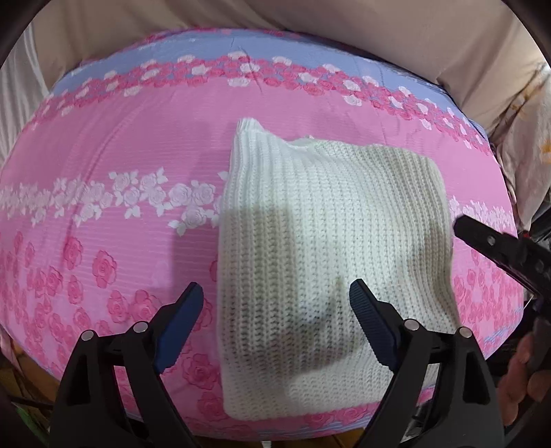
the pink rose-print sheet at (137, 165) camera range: 8 inches
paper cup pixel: paper cup not found
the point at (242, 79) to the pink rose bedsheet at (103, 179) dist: 10 inches
